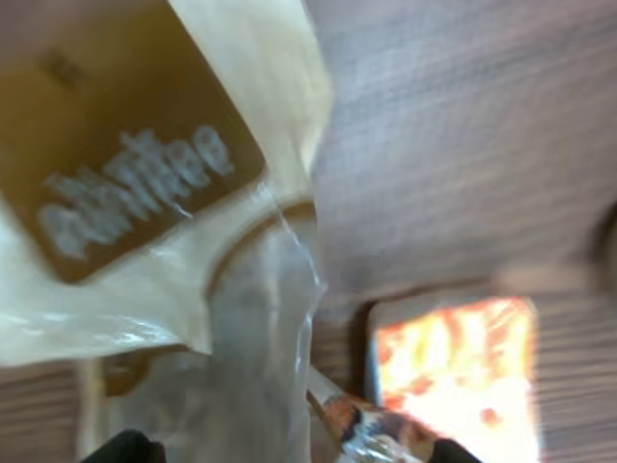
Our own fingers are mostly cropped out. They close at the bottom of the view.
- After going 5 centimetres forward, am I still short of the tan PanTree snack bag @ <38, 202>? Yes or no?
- yes
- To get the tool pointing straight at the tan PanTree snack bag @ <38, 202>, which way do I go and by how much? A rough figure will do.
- left: 8 centimetres / up: 2 centimetres
